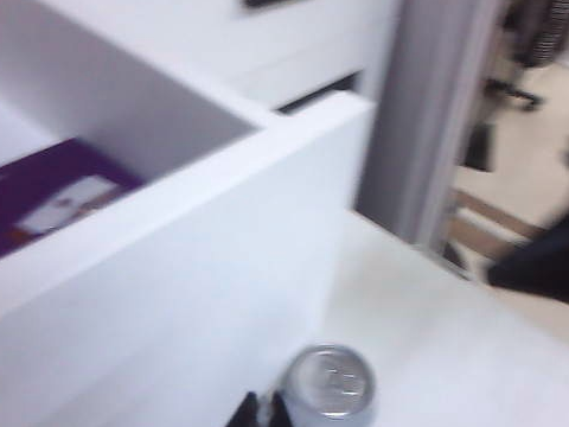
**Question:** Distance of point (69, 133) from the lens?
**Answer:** Its depth is about 39.4 centimeters.

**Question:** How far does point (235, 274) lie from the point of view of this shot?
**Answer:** Somewhere near 23.1 centimeters.

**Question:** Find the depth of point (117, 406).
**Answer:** Approximately 21.0 centimeters.

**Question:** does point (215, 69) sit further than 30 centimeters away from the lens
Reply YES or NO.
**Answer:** YES

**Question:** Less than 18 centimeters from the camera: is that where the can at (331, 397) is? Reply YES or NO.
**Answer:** NO

